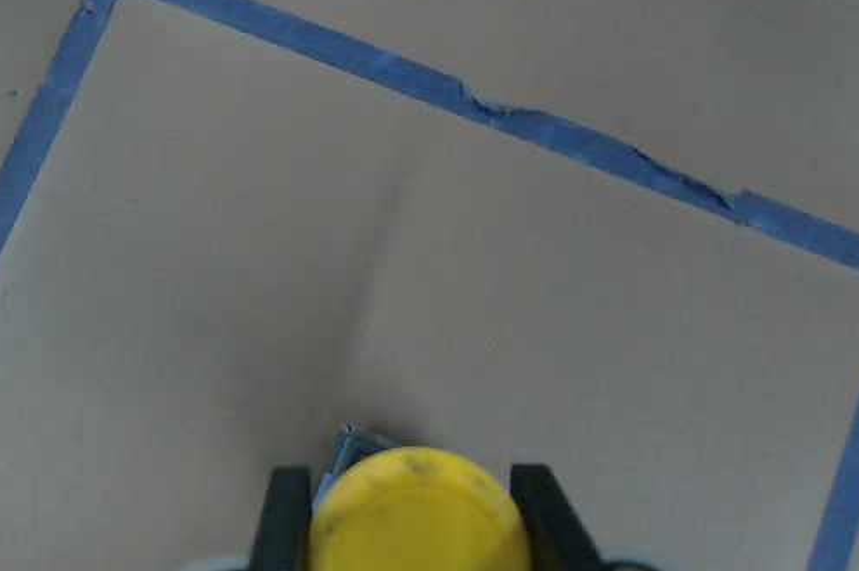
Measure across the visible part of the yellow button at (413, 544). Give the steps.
True span ≈ 3.7 cm
Edges: (310, 544), (527, 544)
Span in the image = 527 - 310 = 217 px
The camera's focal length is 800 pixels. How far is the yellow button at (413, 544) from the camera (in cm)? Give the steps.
Depth = focal length * true span / span in the image = 800 * 3.7 / 217 = 13.6 cm
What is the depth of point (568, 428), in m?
0.217
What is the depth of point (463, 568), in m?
0.134
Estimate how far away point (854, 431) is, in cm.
21.8
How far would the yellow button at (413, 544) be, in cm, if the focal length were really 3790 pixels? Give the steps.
Depth = focal length * true span / span in the image = 3790 * 3.7 / 217 = 64.6 cm
